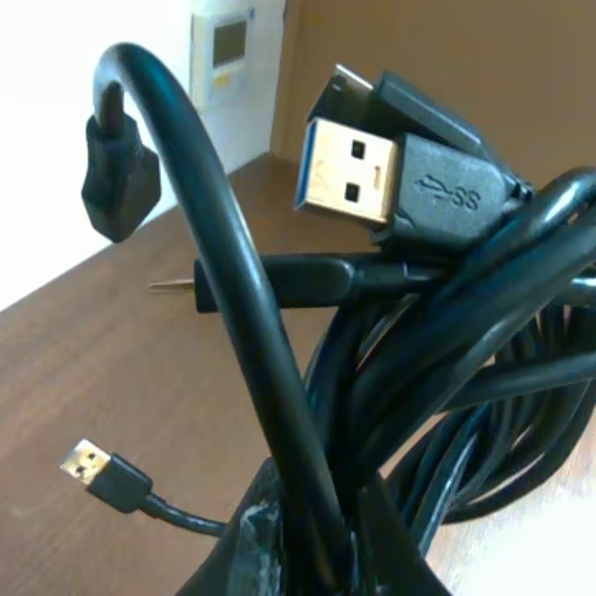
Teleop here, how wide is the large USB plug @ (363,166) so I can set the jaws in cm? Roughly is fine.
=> 2
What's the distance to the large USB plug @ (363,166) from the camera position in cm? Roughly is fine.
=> 9
